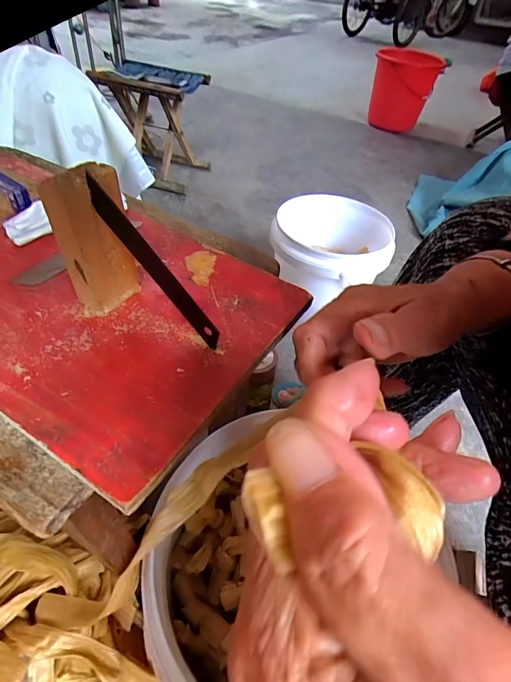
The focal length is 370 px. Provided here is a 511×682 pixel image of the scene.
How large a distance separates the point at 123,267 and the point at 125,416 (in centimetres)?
9.2

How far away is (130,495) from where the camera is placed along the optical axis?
15.0cm

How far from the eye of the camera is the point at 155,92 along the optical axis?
1.005 metres

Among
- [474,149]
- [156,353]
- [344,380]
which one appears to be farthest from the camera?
[474,149]

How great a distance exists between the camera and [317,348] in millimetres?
202

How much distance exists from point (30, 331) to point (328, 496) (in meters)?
0.193

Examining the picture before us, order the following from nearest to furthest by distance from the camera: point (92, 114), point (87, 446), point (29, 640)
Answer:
point (87, 446) < point (29, 640) < point (92, 114)

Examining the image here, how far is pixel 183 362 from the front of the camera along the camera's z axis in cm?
19.8

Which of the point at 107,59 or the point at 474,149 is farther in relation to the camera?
the point at 474,149

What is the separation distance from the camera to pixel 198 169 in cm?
129.3

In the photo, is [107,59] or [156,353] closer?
[156,353]

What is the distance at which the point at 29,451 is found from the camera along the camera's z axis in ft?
0.562

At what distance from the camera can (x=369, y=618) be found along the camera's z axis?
61 millimetres

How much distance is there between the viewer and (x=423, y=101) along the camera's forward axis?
6.087 feet

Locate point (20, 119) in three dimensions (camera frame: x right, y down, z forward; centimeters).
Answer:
(-30.0, -28.3, 46.9)

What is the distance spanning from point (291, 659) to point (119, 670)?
38.2 centimetres

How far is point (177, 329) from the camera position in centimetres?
21.3

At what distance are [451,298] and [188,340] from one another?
16.0 centimetres

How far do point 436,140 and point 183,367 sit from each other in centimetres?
229.0

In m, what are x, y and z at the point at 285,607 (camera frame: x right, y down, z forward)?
(0.006, 0.053, 0.073)

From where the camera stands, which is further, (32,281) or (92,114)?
(92,114)

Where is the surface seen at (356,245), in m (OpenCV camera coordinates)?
(0.236, -0.222, 0.858)

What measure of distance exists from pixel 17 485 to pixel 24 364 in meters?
0.060
